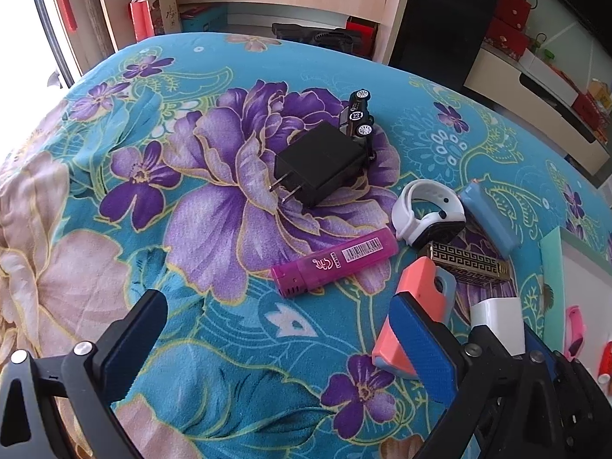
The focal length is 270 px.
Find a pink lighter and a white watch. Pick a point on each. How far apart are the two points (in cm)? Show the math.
Pink lighter: pixel (313, 271), depth ≈ 14.6 cm
White watch: pixel (441, 226), depth ≈ 14.4 cm
Difference in the image plane ≈ 8.6 cm
Depth difference = 14.6 − 14.4 = 0.2 cm
Total distance = √(difference in the image plane² + depth difference²) = √(8.6² + 0.2²) = 8.6 cm
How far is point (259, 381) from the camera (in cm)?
12.1
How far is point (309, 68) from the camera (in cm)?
26.9
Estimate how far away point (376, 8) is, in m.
0.903
